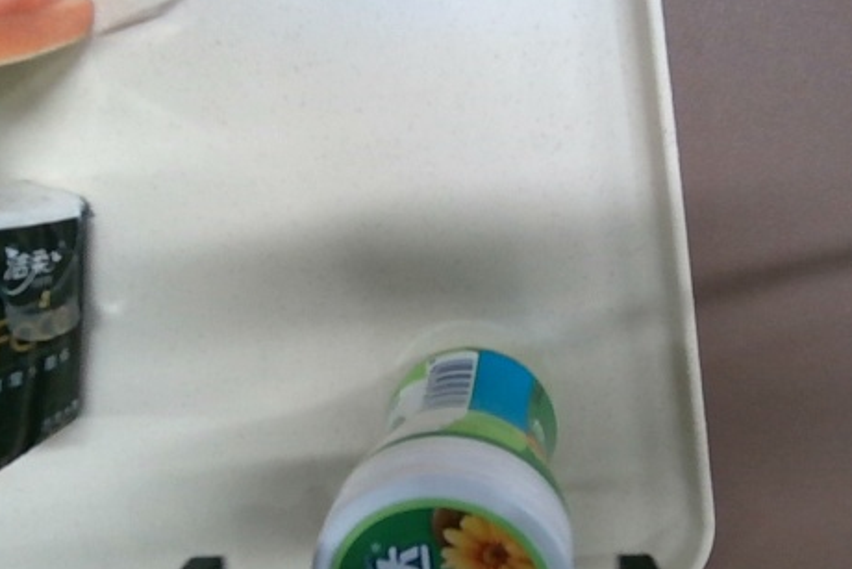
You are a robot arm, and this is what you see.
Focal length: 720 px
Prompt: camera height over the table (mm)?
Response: 205 mm

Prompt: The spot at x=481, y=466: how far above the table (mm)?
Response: 76 mm

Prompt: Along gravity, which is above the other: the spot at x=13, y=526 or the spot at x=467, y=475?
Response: the spot at x=467, y=475

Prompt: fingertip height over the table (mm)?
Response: 74 mm

